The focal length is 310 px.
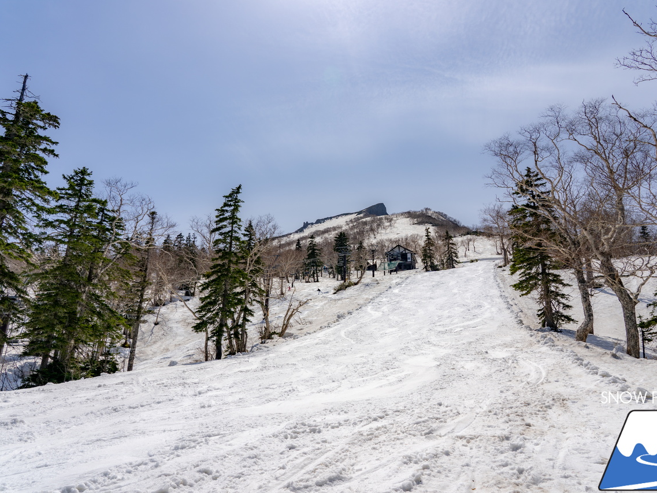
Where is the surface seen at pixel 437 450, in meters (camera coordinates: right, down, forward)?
(1.50, 2.80, 4.24)

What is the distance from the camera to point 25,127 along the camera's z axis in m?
14.0

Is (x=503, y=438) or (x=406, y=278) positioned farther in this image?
(x=406, y=278)

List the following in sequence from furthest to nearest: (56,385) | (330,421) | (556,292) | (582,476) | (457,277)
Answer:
(457,277)
(556,292)
(56,385)
(330,421)
(582,476)

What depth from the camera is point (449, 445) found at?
14.4 feet

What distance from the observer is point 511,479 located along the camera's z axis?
11.5ft

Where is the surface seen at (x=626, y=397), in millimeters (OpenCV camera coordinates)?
(5512, 2793, 5592)

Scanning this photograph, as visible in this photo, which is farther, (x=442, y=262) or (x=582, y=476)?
(x=442, y=262)

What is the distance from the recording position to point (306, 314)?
33317 millimetres

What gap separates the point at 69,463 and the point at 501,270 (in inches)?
1884

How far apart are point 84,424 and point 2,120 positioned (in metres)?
14.2

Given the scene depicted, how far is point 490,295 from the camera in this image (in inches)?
1088

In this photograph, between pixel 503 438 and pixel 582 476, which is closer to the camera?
pixel 582 476

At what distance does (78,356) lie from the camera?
15.6 metres

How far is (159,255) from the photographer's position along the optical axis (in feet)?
86.9

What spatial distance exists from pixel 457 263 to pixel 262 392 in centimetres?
6659

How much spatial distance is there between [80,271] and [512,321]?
2277 centimetres

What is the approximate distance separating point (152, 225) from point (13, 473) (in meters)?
17.0

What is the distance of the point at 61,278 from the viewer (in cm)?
1437

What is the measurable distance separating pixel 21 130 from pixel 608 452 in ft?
67.2

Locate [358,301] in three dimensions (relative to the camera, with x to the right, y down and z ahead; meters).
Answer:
(3.32, 5.98, 33.84)

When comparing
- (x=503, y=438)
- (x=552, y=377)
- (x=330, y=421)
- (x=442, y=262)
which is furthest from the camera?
(x=442, y=262)

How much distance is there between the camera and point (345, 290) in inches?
1674
